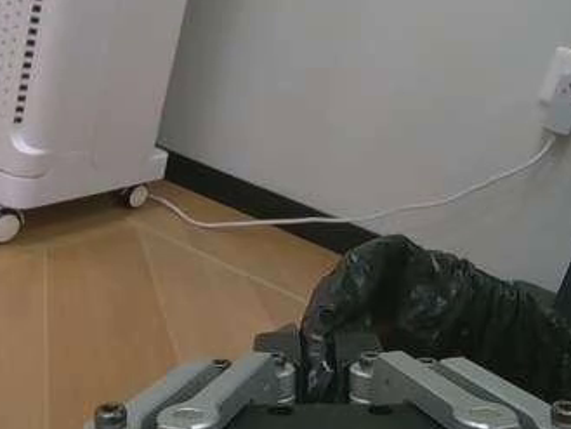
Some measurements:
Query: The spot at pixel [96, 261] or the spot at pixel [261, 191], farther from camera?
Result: the spot at pixel [261, 191]
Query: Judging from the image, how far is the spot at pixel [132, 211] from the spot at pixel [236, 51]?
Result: 0.344 meters
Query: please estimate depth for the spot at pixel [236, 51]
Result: 1.230 meters
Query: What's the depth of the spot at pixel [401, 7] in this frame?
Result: 1.090 meters
